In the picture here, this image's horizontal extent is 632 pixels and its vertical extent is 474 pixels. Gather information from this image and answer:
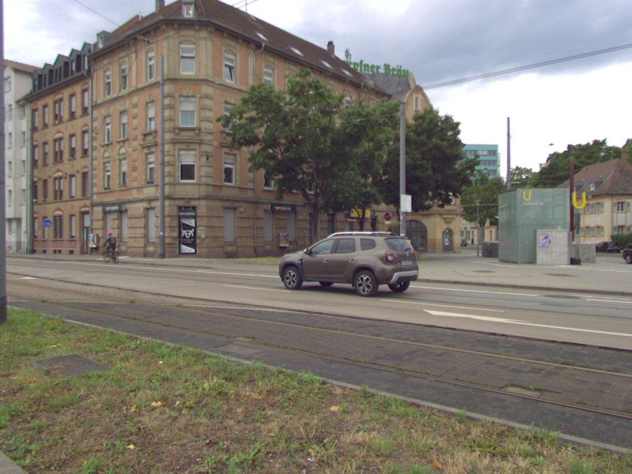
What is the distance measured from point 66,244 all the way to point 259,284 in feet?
104

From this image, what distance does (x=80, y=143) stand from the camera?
134 ft

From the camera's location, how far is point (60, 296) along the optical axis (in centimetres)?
1337

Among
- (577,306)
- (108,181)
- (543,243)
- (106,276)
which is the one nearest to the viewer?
(577,306)

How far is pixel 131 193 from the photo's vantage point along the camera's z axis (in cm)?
3575

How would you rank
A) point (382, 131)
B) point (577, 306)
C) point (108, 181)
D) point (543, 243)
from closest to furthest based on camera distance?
point (577, 306)
point (543, 243)
point (382, 131)
point (108, 181)

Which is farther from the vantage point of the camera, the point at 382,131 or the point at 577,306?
the point at 382,131

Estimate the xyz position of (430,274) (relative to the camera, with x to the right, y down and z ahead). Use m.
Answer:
(2.80, 0.90, 12.58)

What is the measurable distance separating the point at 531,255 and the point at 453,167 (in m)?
15.7

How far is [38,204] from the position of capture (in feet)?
151

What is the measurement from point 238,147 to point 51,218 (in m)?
20.7

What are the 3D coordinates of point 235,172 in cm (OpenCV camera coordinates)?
(-571, -444, 3550)

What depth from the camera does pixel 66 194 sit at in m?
42.5

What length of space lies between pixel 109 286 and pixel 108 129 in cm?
2611

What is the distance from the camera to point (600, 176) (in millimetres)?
74581

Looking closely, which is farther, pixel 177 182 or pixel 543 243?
pixel 177 182

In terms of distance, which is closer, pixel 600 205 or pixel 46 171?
pixel 46 171

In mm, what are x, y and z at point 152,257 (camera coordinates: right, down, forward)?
(-11202, 1343, 34352)

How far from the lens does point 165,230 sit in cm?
3319

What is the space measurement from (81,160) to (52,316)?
115 feet

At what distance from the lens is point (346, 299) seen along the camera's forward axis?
41.8 ft

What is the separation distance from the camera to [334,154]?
2878 centimetres

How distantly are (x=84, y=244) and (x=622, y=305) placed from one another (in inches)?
1541
